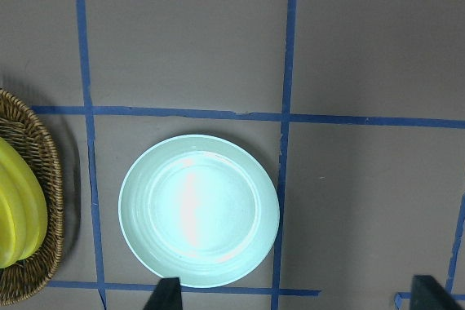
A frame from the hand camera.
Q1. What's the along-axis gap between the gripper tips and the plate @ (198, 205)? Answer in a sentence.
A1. Along the gripper's pointing direction, the plate @ (198, 205) lies ahead of the fingertips by 32.1 centimetres.

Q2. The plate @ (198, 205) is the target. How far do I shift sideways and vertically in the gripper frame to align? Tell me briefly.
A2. Move 10.6 centimetres left and 4.3 centimetres down.

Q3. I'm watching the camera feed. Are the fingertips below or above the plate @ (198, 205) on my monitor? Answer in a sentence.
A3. In the photo, the fingertips are below the plate @ (198, 205).

